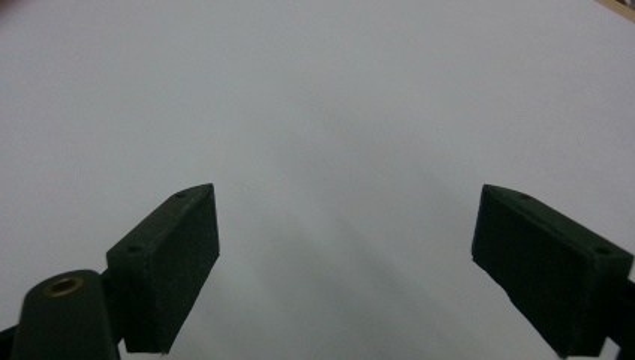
Query: How far into the scene is the spot at (496, 89), counting from the camera? Use centimetres.
Result: The spot at (496, 89) appears at a camera distance of 20.2 cm.
Query: nearer the camera? the spot at (387, 17) or the spot at (54, 161)
Result: Checking the spot at (387, 17) against the spot at (54, 161), the one with less depth is the spot at (54, 161).
Query: distance from the spot at (54, 161) to the spot at (387, 17)? Use centimetres.
Result: The distance separating the spot at (54, 161) and the spot at (387, 17) is roughly 20.5 cm.
